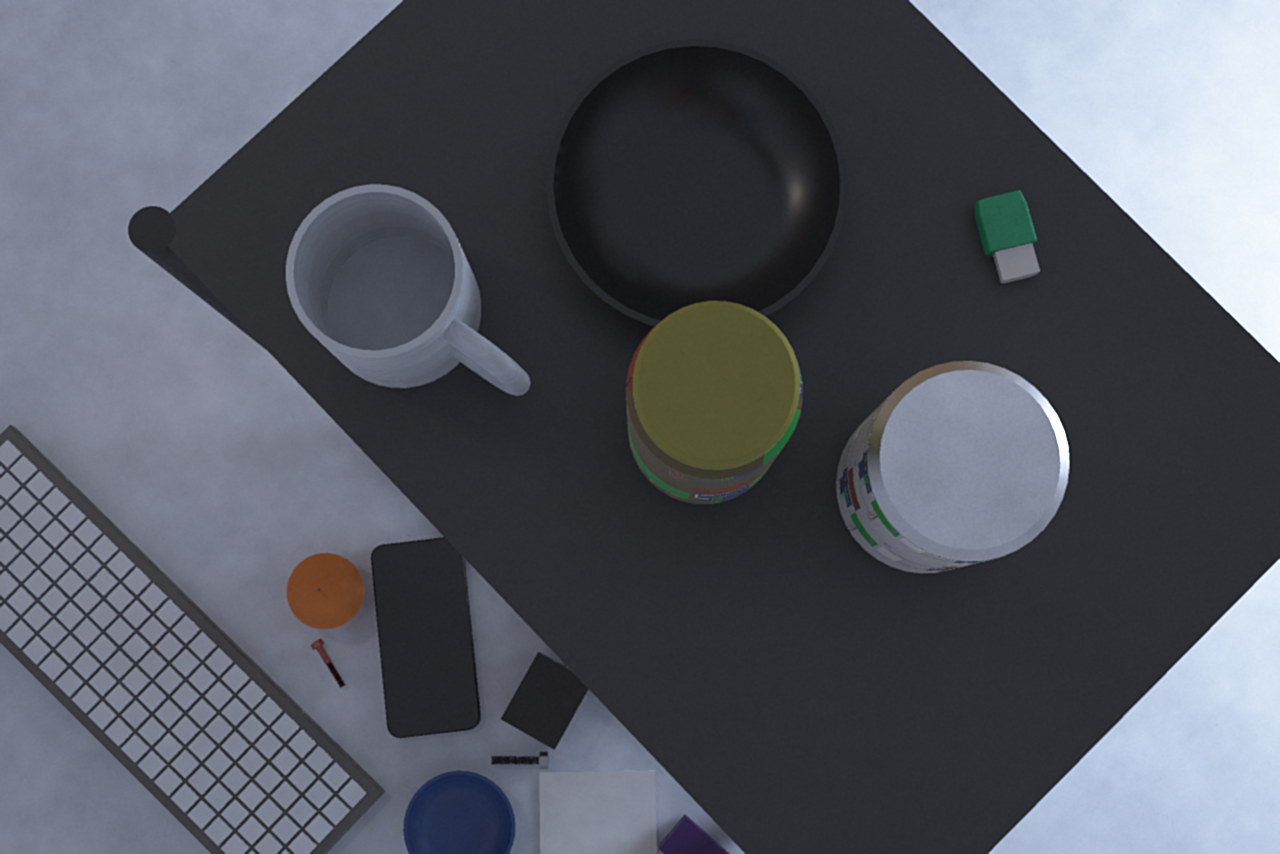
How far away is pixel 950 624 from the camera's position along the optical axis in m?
0.728

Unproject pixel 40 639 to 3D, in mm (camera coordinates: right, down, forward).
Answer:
(-487, 173, 1395)

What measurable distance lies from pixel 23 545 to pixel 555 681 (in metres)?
0.450

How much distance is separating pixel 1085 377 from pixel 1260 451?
0.081 metres

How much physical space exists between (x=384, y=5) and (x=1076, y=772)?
0.867m

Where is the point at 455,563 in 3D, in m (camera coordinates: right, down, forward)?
(-0.151, 0.112, 1.410)

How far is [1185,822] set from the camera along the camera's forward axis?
4.566 feet

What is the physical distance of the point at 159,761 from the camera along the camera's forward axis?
1.382m

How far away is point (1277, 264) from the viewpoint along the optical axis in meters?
1.450

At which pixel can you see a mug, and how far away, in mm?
(392, 291), 742 mm

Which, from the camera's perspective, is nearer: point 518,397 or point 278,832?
point 518,397

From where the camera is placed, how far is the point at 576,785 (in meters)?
1.393

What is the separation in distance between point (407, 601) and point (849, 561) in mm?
736

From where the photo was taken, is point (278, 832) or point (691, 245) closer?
point (691, 245)

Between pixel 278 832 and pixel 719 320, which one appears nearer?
pixel 719 320

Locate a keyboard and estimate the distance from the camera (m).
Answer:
[161, 676], 1.390 m

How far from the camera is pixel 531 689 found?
1.369 m

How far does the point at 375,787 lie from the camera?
1.382 meters

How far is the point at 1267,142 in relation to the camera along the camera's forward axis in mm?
1463
